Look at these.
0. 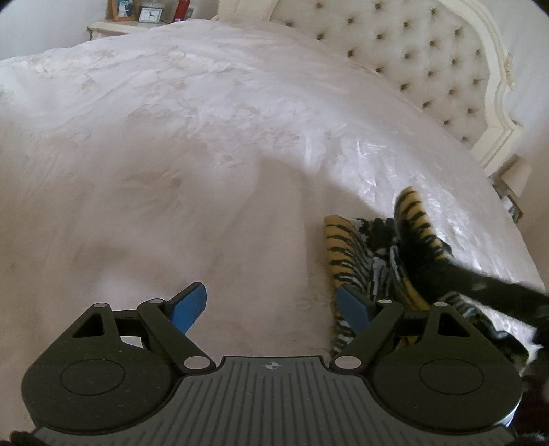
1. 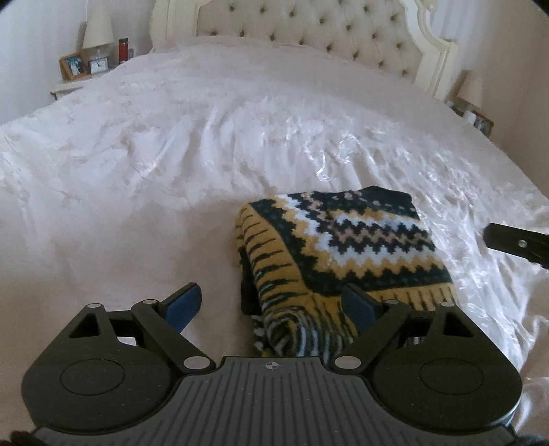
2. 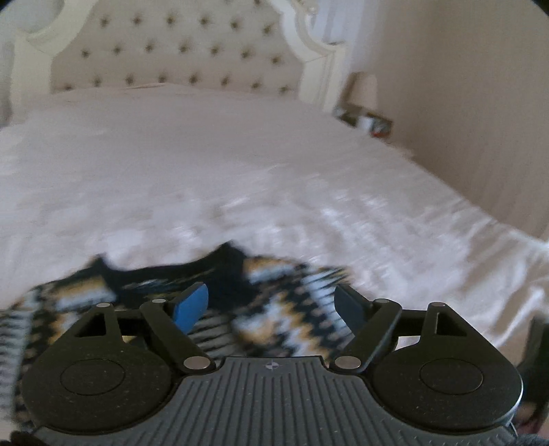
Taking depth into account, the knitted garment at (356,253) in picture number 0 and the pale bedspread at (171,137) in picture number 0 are 21.6 cm apart.
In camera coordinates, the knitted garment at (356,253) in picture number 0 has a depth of 23.1 cm.
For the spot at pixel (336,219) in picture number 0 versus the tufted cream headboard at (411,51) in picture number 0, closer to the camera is the spot at pixel (336,219) in picture number 0.
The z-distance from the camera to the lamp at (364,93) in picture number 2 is 128.1 cm.
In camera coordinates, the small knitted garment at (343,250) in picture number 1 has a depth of 20.0 cm.
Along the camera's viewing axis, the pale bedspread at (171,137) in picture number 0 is 23.4 cm out.
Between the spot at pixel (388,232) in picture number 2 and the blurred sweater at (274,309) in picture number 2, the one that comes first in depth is the blurred sweater at (274,309) in picture number 2.
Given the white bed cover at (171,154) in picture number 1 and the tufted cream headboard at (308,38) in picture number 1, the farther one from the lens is the tufted cream headboard.
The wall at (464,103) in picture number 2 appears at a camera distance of 114.2 cm.
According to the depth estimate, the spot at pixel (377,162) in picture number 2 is 72.5 cm from the camera.
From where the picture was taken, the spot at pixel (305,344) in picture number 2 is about 23.1 cm away.
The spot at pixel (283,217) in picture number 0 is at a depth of 23.2 cm.
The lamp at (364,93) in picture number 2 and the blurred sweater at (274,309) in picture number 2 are 145.5 cm apart.
